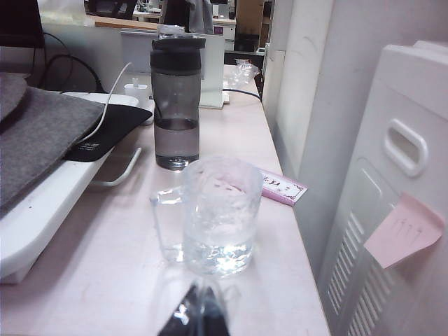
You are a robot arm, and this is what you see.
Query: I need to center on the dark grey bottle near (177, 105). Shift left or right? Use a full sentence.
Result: The dark grey bottle near (177, 105) lies to the gripper's left.
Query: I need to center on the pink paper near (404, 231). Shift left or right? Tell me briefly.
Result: The pink paper near (404, 231) lies to the gripper's right.
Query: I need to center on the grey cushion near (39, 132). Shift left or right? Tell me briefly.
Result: The grey cushion near (39, 132) lies to the gripper's left.
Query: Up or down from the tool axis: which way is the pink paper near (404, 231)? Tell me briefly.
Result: Shift down.
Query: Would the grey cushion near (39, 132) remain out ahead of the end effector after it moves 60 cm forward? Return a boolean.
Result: false
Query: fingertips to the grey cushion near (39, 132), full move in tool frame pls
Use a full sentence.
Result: Move the gripper 23.5 cm left, 7.7 cm down and 30.9 cm forward.
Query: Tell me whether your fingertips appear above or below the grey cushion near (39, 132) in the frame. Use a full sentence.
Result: The fingertips appear below the grey cushion near (39, 132) in the frame.
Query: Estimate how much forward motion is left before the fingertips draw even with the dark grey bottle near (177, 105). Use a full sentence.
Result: Along the tool axis, the dark grey bottle near (177, 105) sits beyond the tool tip by 37.8 cm.
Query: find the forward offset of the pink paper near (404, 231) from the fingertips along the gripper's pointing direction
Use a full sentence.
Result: The approach-axis offset between the TCP and the pink paper near (404, 231) is 18.7 cm.
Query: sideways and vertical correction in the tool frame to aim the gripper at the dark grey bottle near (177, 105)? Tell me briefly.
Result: You'd move 7.0 cm left and 6.2 cm down.
